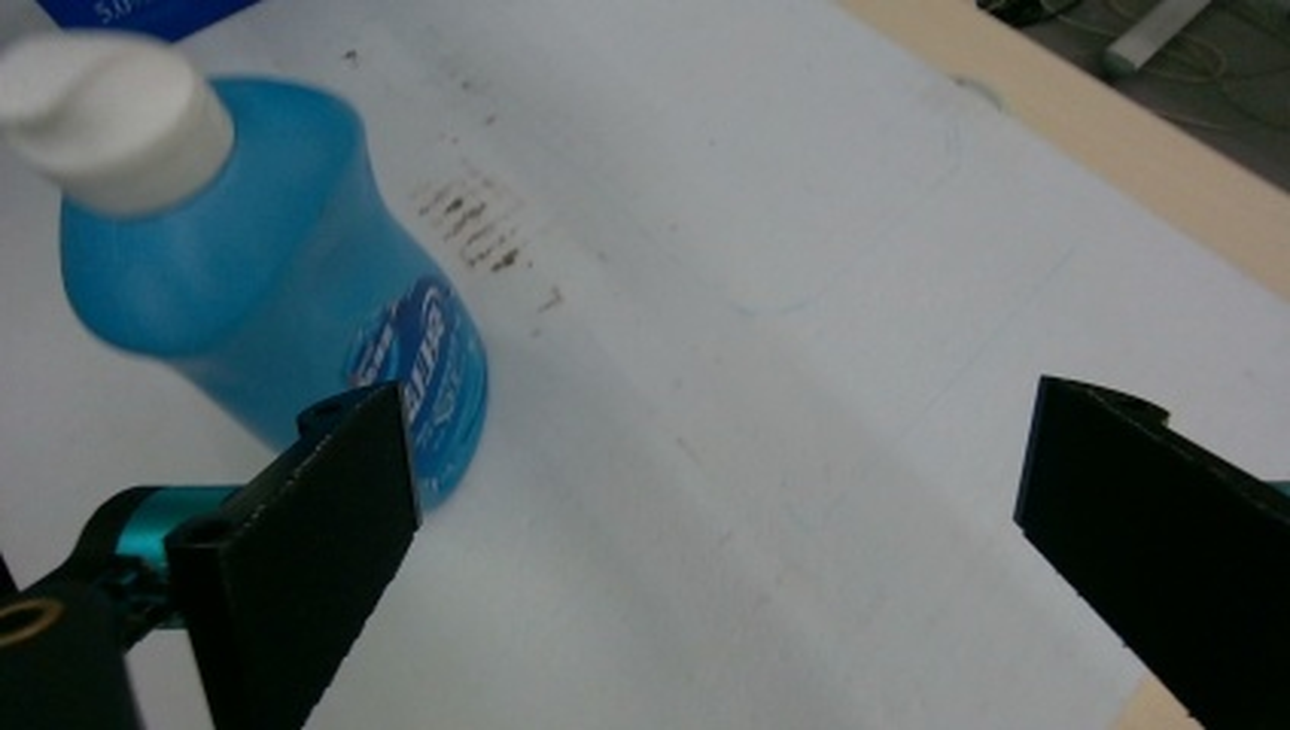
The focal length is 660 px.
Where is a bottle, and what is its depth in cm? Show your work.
Pixel: (247, 272)
Edges: (171, 364), (337, 98)
Size in pixels = √((337 - 171)² + (364 - 98)²) = 314 px
Actual size ≈ 8.0 cm
Distance from the camera = focal length · actual size / size in pixels = 660 · 8.0 / 314 = 16.8 cm
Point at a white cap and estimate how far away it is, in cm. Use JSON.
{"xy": [114, 114], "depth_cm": 13.6}
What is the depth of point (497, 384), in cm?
30.3
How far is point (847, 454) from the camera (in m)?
0.29
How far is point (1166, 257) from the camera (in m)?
0.33
